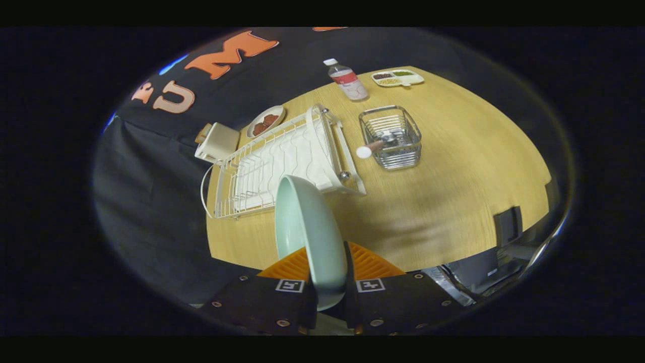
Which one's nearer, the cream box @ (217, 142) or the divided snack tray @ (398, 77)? the divided snack tray
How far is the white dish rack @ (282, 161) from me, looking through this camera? 41.3 cm
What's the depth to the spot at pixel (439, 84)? 25.5 cm
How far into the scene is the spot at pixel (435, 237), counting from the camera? 21.8 cm
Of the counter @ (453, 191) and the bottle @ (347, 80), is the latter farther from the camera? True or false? true
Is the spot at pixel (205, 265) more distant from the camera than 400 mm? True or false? true
